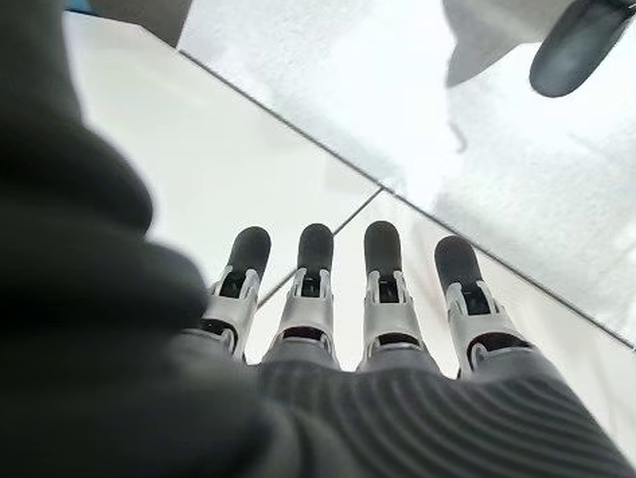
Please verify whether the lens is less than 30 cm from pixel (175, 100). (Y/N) N
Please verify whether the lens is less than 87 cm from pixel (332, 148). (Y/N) Y
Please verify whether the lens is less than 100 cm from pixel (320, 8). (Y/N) Y
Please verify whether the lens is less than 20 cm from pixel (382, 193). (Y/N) N
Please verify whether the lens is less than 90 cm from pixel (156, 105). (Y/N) Y
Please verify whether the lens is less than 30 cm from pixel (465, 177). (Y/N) N
